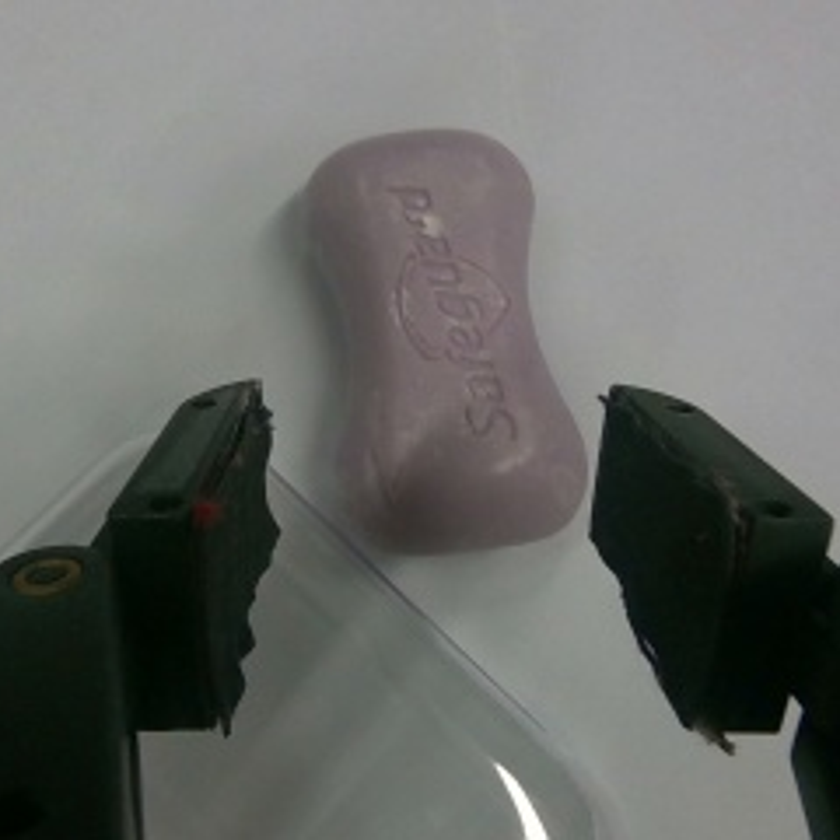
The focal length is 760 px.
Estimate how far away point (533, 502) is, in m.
0.147
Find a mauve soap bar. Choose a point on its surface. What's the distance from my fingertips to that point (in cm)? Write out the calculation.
Where the fingertips would meet: pixel (429, 471), depth ~ 11.4 cm
Mauve soap bar: pixel (463, 446), depth ~ 14.4 cm
Ahead = object depth - fingertip depth = 14.4 - 11.4 = 3.0 cm
Right of the fingertips ~ 0.9 cm
Down from the fingertips ~ -0.3 cm
Total distance = sqrt(ahead**2 + right**2 + down**2) = sqrt(3.0**2 + 0.9**2 + (-0.3)**2) = 3.1 cm
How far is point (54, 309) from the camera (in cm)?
18.2
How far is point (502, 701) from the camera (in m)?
0.162
